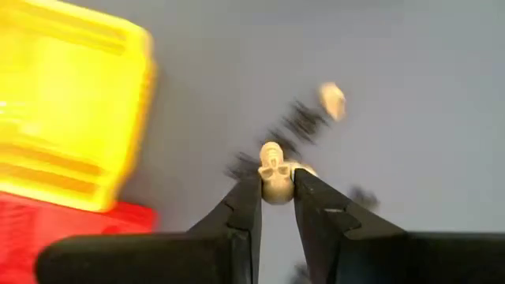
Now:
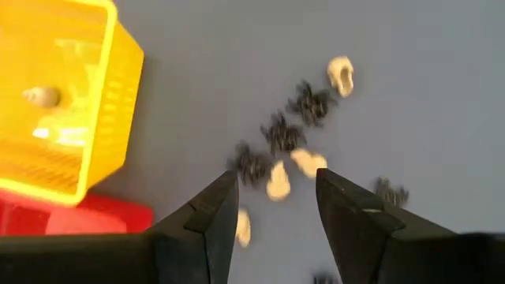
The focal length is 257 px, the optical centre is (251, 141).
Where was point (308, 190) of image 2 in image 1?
hidden
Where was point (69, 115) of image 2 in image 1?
[82, 119]
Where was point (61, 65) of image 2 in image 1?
[76, 69]
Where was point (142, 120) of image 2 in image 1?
[157, 128]
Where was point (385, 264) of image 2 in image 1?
on the gripper
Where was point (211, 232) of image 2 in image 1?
on the gripper
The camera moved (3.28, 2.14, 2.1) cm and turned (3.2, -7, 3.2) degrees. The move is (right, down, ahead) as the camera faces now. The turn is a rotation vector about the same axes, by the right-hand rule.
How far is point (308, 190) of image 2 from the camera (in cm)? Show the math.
Match in image 1: hidden, so can't triangulate
Depth ~ 18.3 cm
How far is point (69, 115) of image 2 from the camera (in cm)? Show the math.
Match in image 1: (82, 119)
Lens distortion: small
Corrected for the turn = (82, 119) rotated by (-3.2, 7, -3.2) degrees = (124, 142)
Parallax in x = 124 - 69 = 55 px
Pixels from centre = 124 - 251 = -127 px
Depth = (focal length * move right - pixels from centre * move ahead) / parallax = (257 * 3.28 - (-127) * 2.1) / 55 = (842.96 - (-266.7)) / 55 = 1109.66 / 55 = 20.2 cm
